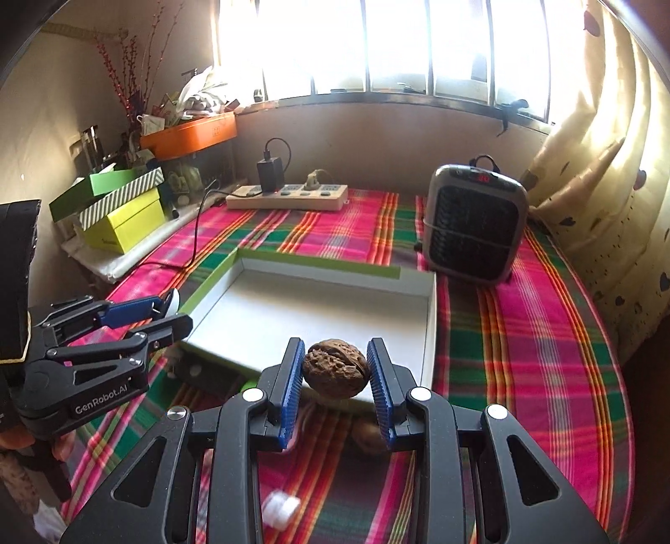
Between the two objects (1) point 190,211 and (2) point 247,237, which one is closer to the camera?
(2) point 247,237

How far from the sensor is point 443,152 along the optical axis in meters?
0.466

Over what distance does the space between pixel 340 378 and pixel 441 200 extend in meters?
0.225

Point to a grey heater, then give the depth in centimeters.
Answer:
(473, 224), 23.9 centimeters

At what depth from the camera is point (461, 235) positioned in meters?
0.249

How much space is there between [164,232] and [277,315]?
1.297 ft

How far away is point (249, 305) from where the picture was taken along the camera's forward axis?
0.908 ft

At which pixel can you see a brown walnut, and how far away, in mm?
(335, 369), 98 mm

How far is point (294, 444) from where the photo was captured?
0.535ft

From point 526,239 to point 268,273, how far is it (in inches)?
17.29

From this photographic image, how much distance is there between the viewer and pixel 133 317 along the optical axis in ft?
0.501

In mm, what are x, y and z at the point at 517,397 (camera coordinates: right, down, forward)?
(163, 103, 166)

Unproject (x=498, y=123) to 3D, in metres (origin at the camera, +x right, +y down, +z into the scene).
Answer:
(0.342, -0.325, 0.374)

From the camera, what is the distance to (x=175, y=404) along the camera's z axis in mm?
185

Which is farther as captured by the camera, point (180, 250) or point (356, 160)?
point (356, 160)

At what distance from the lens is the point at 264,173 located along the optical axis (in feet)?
1.524

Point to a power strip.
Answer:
(289,197)

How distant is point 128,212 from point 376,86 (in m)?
0.601

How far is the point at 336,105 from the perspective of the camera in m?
0.489

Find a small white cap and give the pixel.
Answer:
(282, 509)

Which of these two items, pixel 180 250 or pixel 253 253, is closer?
pixel 253 253
